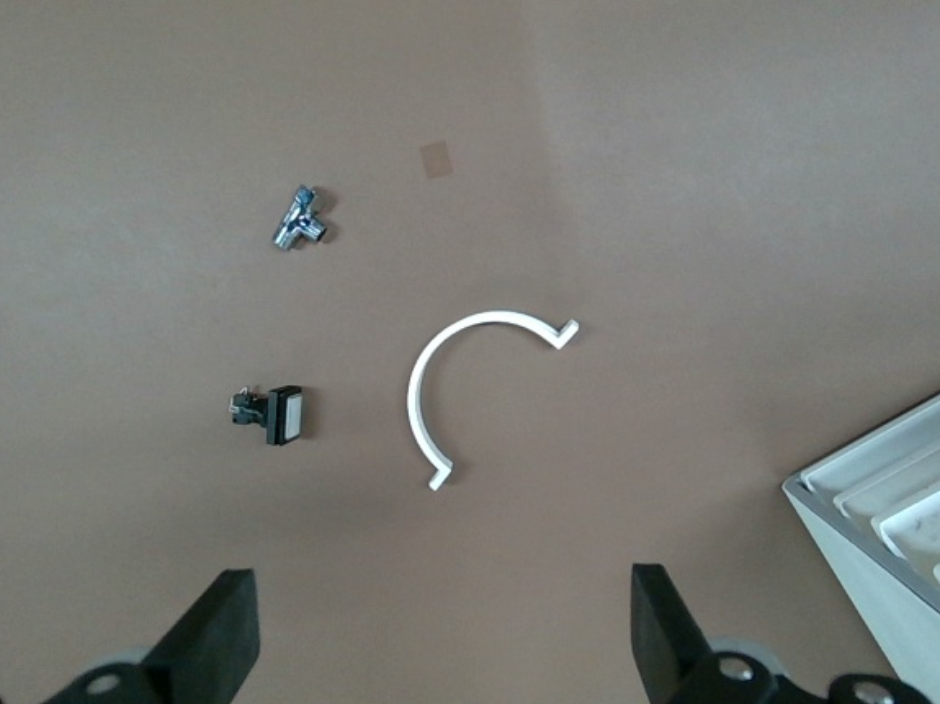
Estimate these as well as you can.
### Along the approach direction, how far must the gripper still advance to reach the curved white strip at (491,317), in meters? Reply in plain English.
Along the gripper's pointing direction, the curved white strip at (491,317) lies ahead of the fingertips by 0.412 meters.

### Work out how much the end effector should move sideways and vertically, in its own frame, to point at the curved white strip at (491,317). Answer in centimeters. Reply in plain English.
Aligning the claw with the curved white strip at (491,317) in the gripper frame takes 1.3 centimeters to the right and 4.7 centimeters up.

